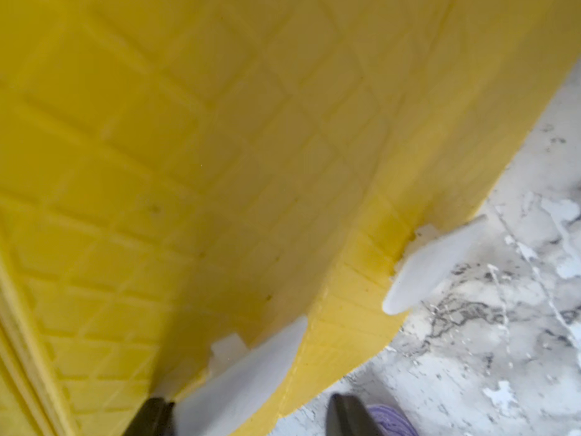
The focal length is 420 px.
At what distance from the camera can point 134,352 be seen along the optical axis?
0.266ft

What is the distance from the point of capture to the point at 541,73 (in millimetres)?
113

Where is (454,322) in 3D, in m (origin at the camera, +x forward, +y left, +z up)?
(0.194, -0.069, -0.041)

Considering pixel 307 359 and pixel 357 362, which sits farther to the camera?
pixel 357 362

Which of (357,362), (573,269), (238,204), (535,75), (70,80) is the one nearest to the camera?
(70,80)

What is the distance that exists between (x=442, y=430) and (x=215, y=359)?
16.9 centimetres

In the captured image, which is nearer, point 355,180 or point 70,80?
point 70,80

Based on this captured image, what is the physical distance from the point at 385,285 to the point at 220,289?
0.082 m

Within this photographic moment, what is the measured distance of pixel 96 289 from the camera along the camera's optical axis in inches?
2.49

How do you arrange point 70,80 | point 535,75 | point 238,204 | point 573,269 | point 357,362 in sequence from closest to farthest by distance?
point 70,80 → point 238,204 → point 535,75 → point 573,269 → point 357,362

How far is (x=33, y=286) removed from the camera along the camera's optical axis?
55 millimetres

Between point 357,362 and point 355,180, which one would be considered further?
point 357,362

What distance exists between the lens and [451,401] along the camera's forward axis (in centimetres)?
21.0

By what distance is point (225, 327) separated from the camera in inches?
3.78

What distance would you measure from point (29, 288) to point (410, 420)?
0.228 meters

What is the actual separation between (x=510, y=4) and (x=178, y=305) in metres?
0.083

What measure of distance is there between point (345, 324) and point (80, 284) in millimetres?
108

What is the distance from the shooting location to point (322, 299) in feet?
0.403

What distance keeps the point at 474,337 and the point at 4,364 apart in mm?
175

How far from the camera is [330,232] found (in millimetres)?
99

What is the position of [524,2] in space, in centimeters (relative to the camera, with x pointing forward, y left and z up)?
(8.5, -4.5, 4.0)

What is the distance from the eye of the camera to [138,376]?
3.44 inches

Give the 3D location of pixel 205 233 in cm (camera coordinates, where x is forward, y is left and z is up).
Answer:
(7.1, 1.5, -0.2)
